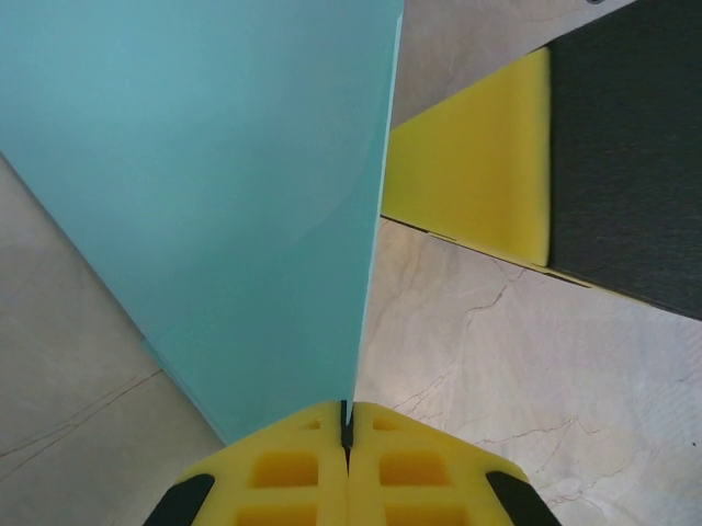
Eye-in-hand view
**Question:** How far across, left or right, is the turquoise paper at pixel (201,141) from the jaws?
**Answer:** Left by 34 millimeters.

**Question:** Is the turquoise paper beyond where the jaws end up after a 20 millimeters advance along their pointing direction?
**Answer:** Yes.

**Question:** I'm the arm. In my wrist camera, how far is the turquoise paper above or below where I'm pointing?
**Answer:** Up by 54 millimeters.

